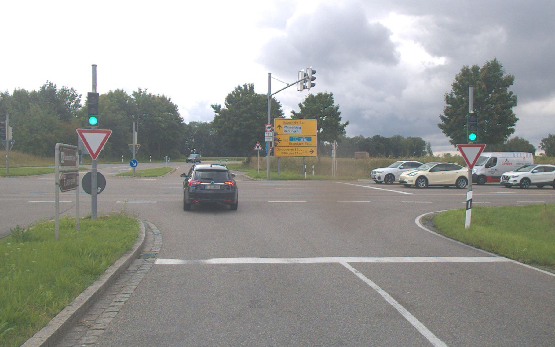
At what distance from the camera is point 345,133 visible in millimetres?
56917

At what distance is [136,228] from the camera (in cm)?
1086

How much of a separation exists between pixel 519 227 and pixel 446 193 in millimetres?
13027

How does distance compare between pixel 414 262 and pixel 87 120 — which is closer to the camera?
pixel 414 262

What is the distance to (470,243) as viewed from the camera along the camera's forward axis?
10719 millimetres

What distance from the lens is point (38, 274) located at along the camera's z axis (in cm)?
601

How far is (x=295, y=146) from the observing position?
38.1 meters

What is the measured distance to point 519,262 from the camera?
8545 millimetres

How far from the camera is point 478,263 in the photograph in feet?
27.5

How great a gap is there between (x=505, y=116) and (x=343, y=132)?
56.3 ft

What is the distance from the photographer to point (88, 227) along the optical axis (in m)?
10.7

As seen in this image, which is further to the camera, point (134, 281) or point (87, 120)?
point (87, 120)

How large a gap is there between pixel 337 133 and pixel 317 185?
83.3 feet

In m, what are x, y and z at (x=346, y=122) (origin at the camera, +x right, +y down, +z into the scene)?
(7.88, -5.62, 56.46)

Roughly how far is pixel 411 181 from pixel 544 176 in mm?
10037

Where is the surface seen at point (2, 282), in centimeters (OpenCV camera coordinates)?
(-304, 115, 549)

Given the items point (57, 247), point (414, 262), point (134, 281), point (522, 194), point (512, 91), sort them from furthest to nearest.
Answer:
1. point (512, 91)
2. point (522, 194)
3. point (414, 262)
4. point (57, 247)
5. point (134, 281)

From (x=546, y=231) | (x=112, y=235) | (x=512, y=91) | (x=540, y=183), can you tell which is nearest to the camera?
(x=112, y=235)

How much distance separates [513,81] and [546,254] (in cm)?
4525

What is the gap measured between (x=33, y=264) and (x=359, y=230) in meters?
8.20

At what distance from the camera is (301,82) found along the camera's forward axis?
100 ft

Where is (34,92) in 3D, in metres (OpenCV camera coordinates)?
(-39.26, -12.40, 79.76)

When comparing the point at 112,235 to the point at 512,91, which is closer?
the point at 112,235
